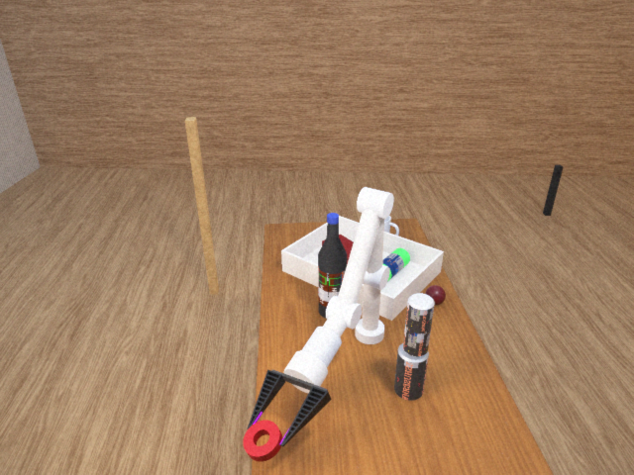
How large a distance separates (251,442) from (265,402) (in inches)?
3.38

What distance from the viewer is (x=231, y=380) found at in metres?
2.245

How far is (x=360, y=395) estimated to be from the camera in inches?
43.18

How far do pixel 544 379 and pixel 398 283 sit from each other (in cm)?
122.4

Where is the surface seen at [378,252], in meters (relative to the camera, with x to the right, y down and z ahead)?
(0.143, 0.035, 1.116)

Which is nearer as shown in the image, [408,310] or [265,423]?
[265,423]

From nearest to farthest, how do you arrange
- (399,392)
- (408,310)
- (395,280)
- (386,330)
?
1. (408,310)
2. (399,392)
3. (386,330)
4. (395,280)

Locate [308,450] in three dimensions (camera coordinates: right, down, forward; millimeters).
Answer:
(-17, 429, 974)

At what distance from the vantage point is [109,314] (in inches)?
105.28

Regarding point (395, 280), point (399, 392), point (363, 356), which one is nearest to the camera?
point (399, 392)

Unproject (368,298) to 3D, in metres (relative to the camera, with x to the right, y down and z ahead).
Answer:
(0.125, 0.149, 1.186)

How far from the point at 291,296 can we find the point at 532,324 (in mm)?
1704

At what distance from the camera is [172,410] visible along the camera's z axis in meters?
2.099

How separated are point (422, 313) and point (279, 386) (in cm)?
32.5

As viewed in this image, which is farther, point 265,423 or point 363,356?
point 363,356

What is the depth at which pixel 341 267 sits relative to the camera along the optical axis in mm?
1253

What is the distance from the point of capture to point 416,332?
99.2 centimetres

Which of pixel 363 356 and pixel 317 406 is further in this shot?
pixel 363 356

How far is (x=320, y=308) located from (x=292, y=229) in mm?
508

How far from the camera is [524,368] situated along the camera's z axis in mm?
2297

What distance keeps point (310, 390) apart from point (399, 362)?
221mm

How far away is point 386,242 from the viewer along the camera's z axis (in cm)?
160.9

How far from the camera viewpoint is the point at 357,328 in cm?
124.7
